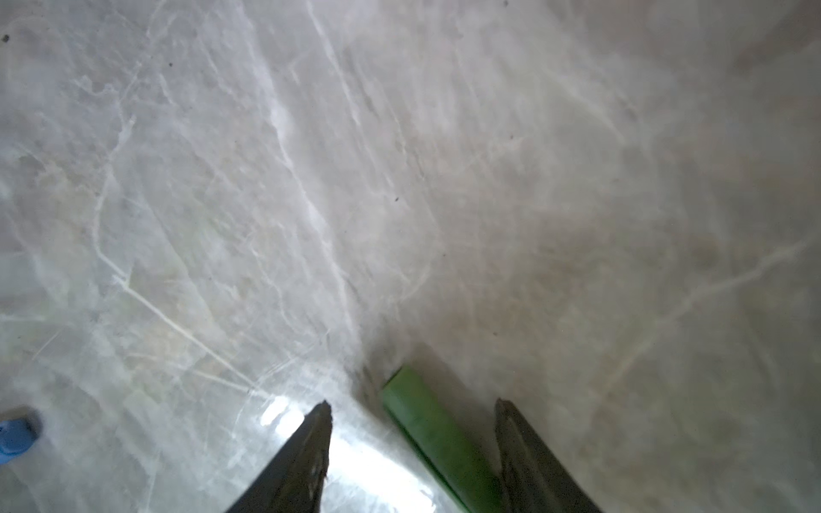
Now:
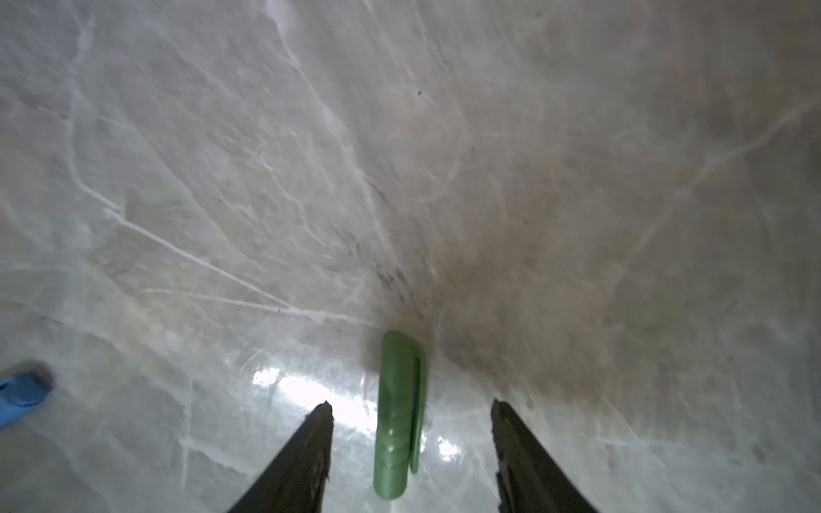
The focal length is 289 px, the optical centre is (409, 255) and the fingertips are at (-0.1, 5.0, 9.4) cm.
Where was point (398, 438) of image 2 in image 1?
out of view
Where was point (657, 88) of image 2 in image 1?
[634, 214]
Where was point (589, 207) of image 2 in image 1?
[562, 326]
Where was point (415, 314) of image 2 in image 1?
[378, 414]
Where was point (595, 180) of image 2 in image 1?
[569, 299]
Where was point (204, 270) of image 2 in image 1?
[187, 342]
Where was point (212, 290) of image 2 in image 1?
[191, 362]
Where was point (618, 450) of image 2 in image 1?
out of view
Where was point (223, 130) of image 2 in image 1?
[221, 217]
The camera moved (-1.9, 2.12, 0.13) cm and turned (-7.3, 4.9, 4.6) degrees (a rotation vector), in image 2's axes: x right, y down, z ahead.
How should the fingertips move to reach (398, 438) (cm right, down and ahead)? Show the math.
In image 1: out of view, so can't triangulate
Depth by eye ≈ 10.6 cm
Right of the camera ≈ -0.4 cm
Down from the camera ≈ 6.3 cm
Offset = (right, down, depth) - fingertips = (-0.4, 6.3, 10.6) - (-0.1, 5.0, 9.4) = (-0.3, 1.3, 1.2) cm
If I closed now, would that point be between the fingertips? maybe
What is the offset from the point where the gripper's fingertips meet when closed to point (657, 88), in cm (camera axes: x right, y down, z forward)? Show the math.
In image 1: (634, 214)
Lens distortion: small, but non-square pixels can throw off triangulation
Depth by eye ≈ 9.4 cm
Right of the camera ≈ 8.1 cm
Down from the camera ≈ -5.1 cm
Offset = (right, down, depth) - fingertips = (8.1, -5.1, 9.4) - (-0.1, 5.0, 9.4) = (8.2, -10.1, 0.0) cm
If I closed now, would that point be between the fingertips? no
